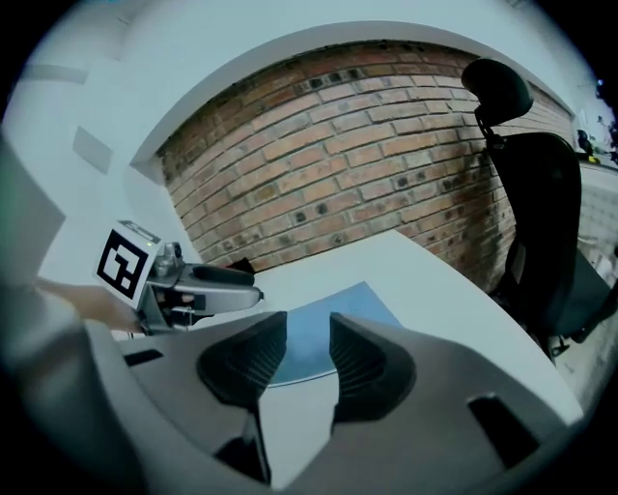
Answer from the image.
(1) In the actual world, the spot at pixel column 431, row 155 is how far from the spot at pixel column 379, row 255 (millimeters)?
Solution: 417 mm.
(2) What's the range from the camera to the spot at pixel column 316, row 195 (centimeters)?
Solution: 46.1 cm.
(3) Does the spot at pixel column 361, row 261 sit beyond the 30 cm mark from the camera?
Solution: Yes.
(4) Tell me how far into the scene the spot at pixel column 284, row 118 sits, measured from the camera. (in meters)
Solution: 0.382 m.
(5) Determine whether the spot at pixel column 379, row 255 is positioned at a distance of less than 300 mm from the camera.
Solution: No.
